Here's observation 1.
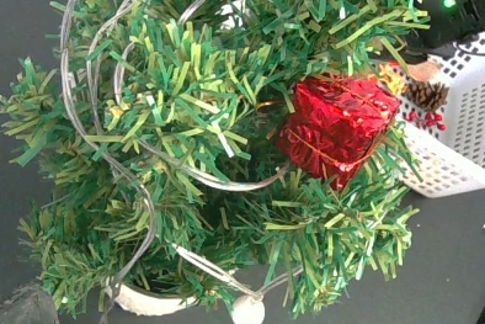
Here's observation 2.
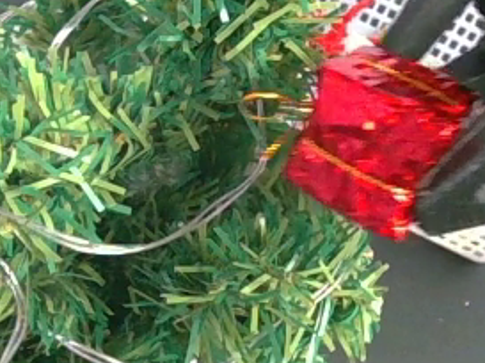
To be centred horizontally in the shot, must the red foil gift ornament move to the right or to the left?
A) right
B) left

B)

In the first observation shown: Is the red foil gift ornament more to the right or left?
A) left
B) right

B)

